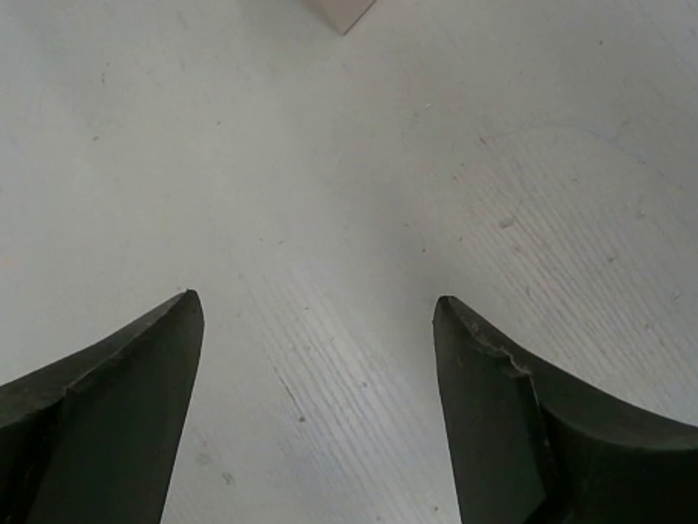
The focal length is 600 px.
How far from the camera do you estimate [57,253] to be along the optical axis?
1.051ft

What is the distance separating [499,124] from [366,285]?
96 mm

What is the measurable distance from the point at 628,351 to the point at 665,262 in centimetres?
4.1

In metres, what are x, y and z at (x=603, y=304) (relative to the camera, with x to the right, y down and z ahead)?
(0.111, 0.018, 0.261)

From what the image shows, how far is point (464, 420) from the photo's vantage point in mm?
118

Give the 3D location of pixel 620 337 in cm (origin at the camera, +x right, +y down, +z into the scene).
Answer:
(11.7, 3.3, 25.9)

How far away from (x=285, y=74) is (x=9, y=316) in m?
0.199

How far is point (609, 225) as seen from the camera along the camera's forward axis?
0.262 metres

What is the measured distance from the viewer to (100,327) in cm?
31.2

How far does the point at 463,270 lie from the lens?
0.275 m

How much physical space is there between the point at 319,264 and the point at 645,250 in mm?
146

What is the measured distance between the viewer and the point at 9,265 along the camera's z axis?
0.326 m

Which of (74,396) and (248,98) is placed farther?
(248,98)

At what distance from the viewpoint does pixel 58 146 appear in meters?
0.324

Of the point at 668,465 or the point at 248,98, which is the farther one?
the point at 248,98

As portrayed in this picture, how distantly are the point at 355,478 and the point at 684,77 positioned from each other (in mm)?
232

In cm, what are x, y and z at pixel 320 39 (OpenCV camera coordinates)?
(-1.4, -11.1, 29.5)

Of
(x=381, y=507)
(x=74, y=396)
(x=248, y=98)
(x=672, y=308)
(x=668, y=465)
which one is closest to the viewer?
(x=668, y=465)

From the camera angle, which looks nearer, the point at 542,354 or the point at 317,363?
the point at 542,354

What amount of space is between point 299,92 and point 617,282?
0.173 m

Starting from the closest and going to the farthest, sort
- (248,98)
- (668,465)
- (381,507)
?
(668,465)
(381,507)
(248,98)

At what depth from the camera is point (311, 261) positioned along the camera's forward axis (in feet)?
0.952

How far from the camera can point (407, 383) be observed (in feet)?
0.910
